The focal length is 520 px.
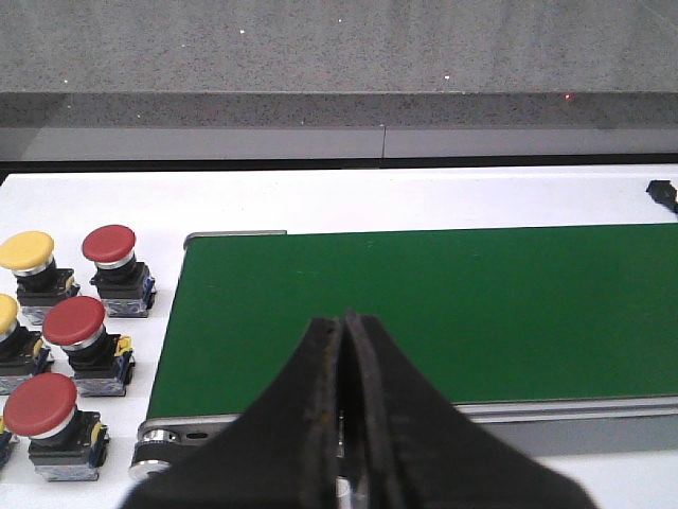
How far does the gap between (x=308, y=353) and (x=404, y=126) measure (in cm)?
48.6

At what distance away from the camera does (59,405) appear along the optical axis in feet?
0.973

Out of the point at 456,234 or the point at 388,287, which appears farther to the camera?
the point at 456,234

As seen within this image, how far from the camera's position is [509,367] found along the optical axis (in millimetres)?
322

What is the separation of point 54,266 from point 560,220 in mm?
463

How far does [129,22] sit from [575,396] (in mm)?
630

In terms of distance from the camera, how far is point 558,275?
14.93 inches

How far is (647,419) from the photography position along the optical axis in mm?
328

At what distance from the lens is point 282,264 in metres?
0.384

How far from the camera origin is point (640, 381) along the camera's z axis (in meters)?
0.316

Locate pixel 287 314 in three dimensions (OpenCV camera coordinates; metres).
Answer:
(-0.035, 0.056, 0.350)

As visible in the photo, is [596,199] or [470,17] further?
[470,17]

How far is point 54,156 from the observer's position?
575mm

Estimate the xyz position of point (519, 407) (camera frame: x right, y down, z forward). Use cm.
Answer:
(10.5, 10.3, 30.6)

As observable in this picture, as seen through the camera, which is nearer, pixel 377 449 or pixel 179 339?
pixel 377 449

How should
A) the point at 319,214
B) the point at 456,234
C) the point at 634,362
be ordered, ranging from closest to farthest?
the point at 634,362 < the point at 456,234 < the point at 319,214

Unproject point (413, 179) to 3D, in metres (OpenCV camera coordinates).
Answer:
(0.082, -0.057, 0.577)

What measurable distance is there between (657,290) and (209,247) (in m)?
0.325

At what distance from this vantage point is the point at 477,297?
362 millimetres

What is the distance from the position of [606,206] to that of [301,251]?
0.345m

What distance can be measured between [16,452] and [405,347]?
270 millimetres

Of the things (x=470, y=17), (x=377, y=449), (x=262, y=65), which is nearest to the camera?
(x=377, y=449)

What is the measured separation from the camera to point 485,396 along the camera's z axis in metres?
0.307
